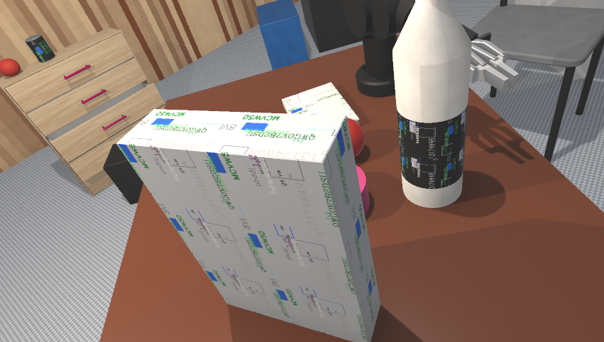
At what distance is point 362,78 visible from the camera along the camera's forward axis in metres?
0.82

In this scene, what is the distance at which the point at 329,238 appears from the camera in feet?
1.01

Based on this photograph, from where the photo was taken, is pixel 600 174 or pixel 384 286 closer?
pixel 384 286

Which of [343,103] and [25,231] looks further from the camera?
[25,231]

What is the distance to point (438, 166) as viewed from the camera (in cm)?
50.4

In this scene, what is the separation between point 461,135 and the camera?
0.48 meters

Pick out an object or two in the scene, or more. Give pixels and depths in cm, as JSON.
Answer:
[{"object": "box", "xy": [266, 211], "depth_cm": 31.7}]

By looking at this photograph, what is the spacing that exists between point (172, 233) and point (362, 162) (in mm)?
352

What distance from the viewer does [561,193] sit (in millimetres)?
526

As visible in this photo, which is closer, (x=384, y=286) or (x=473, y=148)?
(x=384, y=286)

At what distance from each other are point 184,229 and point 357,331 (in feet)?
0.72

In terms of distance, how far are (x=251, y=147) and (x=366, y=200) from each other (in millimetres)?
327

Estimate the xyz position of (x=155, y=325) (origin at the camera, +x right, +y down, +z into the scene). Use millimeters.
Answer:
(-201, 212, 517)

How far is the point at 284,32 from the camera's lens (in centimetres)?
251.7

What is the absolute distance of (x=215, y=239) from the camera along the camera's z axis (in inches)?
15.44

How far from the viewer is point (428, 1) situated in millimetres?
394

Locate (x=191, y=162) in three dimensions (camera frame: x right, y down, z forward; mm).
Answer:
(-91, -7, 310)

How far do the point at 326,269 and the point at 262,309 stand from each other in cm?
17.4
